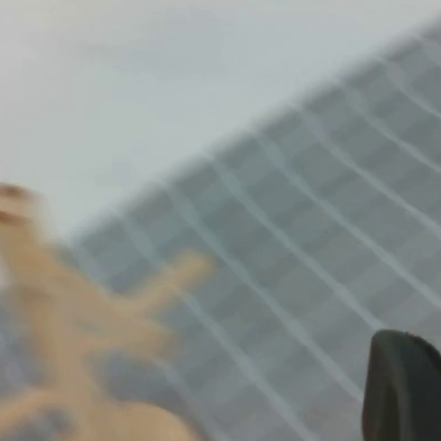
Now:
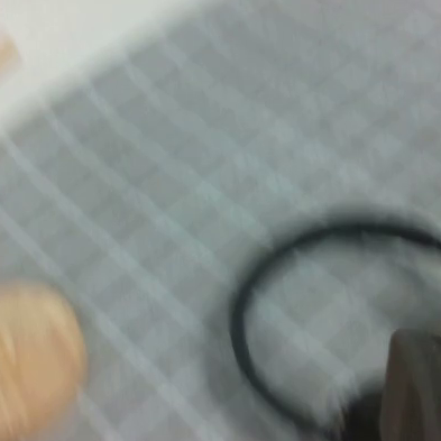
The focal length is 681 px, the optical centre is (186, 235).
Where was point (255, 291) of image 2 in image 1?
hidden
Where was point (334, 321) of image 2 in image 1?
out of view
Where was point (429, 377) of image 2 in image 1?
on the gripper
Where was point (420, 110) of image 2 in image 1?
out of view
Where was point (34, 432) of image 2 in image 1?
out of view
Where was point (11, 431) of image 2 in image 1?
out of view
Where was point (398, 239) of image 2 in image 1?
out of view
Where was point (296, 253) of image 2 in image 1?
out of view
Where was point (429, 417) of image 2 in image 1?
on the gripper
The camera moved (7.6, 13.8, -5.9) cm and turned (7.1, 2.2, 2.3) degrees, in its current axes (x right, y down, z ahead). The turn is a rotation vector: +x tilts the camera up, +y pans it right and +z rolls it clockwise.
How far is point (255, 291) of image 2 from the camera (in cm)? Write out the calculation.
Match in image 1: hidden, so can't triangulate
Depth by eye ≈ 52.6 cm
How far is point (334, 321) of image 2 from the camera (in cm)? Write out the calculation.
Match in image 1: out of view, so can't triangulate
Depth by eye ≈ 49.6 cm
